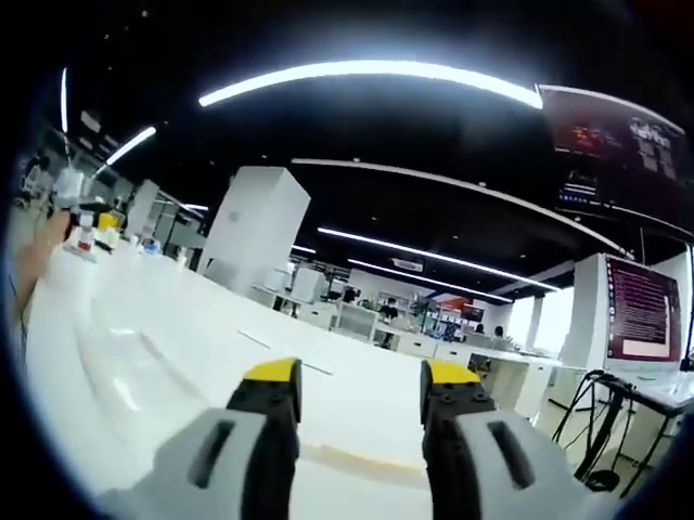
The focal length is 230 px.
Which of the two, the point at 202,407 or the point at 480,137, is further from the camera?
the point at 480,137

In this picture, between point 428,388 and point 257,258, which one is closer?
point 428,388

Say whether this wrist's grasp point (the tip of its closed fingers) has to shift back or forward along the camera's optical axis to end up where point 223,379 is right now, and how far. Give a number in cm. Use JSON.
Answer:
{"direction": "forward", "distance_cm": 14.2}

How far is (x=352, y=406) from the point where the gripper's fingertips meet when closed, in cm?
28.6

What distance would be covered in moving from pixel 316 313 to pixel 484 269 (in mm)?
3793

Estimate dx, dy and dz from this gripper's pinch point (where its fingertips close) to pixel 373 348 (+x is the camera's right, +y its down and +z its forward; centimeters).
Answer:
(5.4, 34.3, 89.1)

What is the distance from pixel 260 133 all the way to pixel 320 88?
131.2 centimetres

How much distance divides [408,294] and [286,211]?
9.704 feet

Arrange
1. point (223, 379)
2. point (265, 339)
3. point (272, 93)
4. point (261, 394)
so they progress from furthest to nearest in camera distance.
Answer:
point (272, 93), point (265, 339), point (223, 379), point (261, 394)

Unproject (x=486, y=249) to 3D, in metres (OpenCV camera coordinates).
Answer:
(2.458, -0.264, 3.951)

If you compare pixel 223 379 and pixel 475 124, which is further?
pixel 475 124

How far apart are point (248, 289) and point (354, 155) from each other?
2.326 m

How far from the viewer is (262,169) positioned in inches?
129.13

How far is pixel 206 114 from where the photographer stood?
7.369ft

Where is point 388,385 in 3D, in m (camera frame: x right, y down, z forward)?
(0.073, 0.304, 0.510)

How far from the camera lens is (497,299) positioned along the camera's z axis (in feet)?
15.619

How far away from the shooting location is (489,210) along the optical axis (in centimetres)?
286.4

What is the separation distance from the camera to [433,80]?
4.660 ft

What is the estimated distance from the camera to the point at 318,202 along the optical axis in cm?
426.5

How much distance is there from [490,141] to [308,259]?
4.341m

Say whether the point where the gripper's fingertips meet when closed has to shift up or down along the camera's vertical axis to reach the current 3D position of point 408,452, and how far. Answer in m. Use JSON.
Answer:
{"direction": "down", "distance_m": 0.193}

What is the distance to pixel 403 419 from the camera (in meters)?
0.323

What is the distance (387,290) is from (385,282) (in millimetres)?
197

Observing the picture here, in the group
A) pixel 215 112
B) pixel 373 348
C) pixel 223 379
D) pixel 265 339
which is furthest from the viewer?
pixel 215 112

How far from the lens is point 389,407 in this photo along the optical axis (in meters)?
0.366

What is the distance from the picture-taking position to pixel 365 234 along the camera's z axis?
500.8 cm

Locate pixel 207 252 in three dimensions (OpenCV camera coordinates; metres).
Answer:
(-2.403, -0.164, 3.038)
